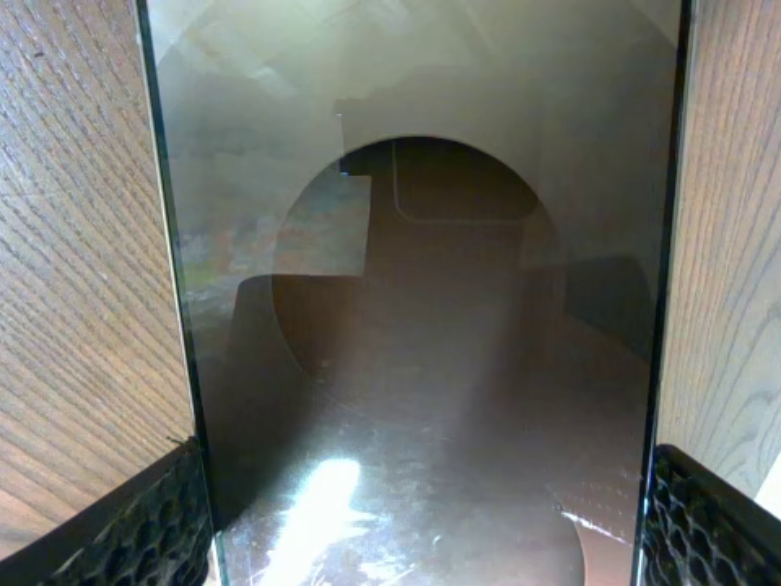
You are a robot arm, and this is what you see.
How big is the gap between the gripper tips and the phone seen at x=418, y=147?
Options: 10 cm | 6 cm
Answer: 6 cm
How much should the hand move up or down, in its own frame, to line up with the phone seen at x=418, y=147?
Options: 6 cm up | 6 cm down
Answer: 6 cm up
